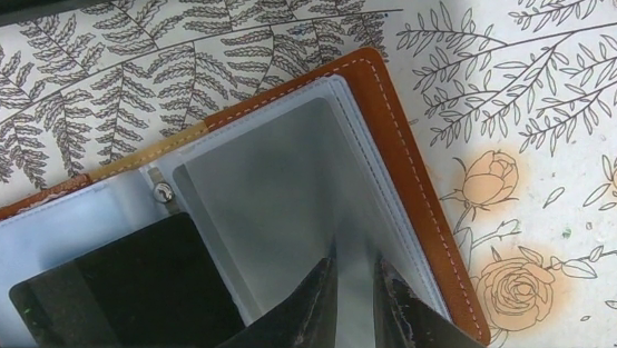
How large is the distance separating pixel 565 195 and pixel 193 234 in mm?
120

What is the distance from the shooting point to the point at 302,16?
6.05 inches

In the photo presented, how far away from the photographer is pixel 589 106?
14.4 centimetres

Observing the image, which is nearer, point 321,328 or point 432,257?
point 321,328

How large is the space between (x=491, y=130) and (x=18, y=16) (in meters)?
0.137

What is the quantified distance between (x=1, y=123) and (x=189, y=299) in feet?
0.283

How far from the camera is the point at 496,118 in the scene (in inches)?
5.84

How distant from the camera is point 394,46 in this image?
0.151 meters

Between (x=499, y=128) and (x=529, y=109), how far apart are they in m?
0.011

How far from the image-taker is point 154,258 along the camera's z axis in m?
0.153

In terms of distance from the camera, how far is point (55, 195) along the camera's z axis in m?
0.166

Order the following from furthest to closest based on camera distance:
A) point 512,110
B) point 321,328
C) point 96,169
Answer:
point 96,169 → point 512,110 → point 321,328

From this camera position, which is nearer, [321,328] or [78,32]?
[321,328]

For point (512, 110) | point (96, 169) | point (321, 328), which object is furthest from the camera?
point (96, 169)

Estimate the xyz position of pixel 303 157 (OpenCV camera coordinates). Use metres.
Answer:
(-0.001, -0.005, 0.153)

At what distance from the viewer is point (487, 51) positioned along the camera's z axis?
0.147 m

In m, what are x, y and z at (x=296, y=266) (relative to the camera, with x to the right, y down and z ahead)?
(-0.004, 0.030, 0.157)

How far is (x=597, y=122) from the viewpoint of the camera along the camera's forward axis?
0.144 meters

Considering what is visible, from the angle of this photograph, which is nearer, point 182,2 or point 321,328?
point 321,328

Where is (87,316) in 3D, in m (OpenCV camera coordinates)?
(-0.067, 0.044, 0.150)

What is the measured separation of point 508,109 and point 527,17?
28 mm

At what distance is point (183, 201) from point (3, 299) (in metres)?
0.065

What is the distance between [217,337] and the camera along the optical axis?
0.155 m
